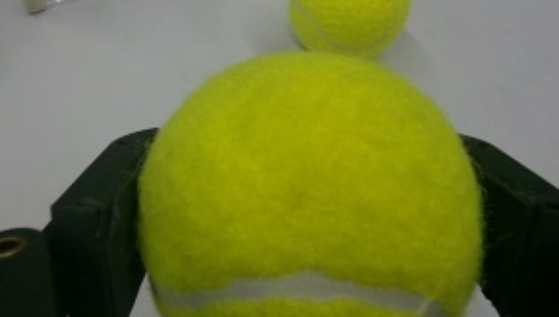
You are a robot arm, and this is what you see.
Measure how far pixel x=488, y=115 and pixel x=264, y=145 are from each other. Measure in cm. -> 22.1 centimeters
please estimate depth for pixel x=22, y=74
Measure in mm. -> 223 millimeters
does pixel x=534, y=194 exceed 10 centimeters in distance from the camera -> nope
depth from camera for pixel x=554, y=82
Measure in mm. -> 264 millimeters
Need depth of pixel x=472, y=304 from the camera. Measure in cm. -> 19.6 centimeters
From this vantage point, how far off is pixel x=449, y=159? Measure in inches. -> 2.8 inches
